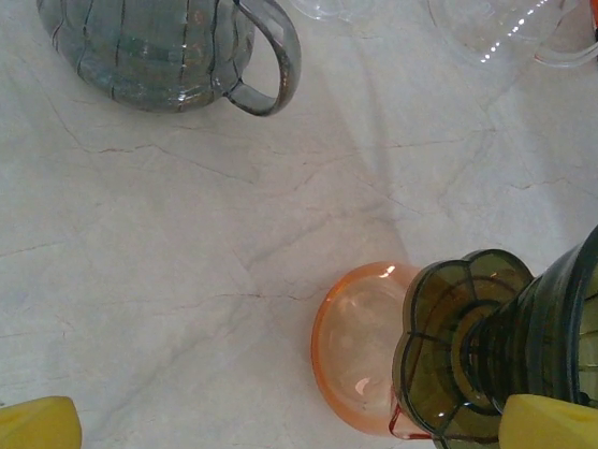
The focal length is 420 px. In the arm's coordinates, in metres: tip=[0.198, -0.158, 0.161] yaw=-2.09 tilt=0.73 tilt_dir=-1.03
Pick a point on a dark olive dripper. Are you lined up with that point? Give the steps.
Dark olive dripper: pixel (493, 333)
Going straight down, the gripper lands at: (178, 367)
Gap right in the picture ≈ 0.091 m
Gap up in the picture ≈ 0.018 m
Picture right, in the arm's axes = (cos(yaw), sin(yaw)) = (cos(-2.09), sin(-2.09)) = (-0.496, -0.868)
Picture up, in the arm's axes = (-sin(yaw), cos(yaw)) = (0.868, -0.496)
Move = gap right × picture right + gap up × picture up = 0.091 × (-0.496, -0.868) + 0.018 × (0.868, -0.496) = (-0.030, -0.088) m
Target = tip + move = (0.198, -0.158) + (-0.030, -0.088) = (0.168, -0.246) m
Distance to move = √((-0.030)² + (-0.088)²) = 0.093 m
Lined up (within 0.02 m)? 0.093 ≥ 0.02, so no
